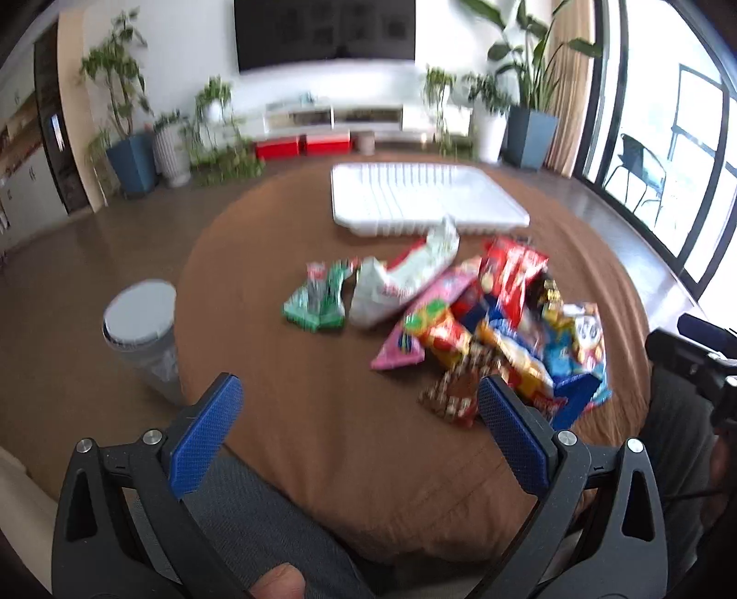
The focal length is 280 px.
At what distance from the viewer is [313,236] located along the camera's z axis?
0.35m

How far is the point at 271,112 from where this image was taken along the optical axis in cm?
158.6

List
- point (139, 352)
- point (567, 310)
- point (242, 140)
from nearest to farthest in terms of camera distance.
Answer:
point (567, 310), point (139, 352), point (242, 140)

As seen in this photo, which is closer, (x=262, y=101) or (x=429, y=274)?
(x=429, y=274)

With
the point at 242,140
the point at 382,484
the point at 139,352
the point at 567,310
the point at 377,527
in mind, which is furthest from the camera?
the point at 242,140

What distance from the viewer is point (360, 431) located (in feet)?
0.59

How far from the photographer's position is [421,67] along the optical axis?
5.312 ft

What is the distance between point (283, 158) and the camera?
75.57 inches

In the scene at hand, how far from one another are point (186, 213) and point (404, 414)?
175.9 cm

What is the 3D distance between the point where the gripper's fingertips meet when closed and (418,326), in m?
0.08

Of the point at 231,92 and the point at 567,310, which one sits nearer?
the point at 567,310

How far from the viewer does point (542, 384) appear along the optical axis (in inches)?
6.11

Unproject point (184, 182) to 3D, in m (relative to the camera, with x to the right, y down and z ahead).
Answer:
(-1.391, -0.896, 1.829)

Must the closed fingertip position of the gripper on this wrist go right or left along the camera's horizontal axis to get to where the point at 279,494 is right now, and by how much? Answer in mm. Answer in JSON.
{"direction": "left", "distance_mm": 50}

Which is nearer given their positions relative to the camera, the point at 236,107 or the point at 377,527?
the point at 377,527

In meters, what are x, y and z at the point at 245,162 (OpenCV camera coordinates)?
(-0.788, -0.926, 1.721)

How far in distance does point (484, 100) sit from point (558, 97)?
77.1 centimetres

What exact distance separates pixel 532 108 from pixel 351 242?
7.412 feet

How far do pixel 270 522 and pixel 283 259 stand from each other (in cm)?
26.2

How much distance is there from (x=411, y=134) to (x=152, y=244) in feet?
6.78

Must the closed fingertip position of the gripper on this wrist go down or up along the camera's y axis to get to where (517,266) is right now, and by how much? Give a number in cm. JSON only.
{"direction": "up", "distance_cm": 6.0}

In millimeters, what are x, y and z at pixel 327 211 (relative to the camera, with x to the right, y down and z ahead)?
(-44, -119, 394)

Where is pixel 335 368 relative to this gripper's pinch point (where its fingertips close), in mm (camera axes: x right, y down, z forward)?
(-18, 22, 85)

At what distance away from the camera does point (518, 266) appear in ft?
0.73

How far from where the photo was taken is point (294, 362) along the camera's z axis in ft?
0.72

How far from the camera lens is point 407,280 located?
0.733 ft

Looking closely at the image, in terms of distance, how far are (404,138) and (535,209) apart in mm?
2054
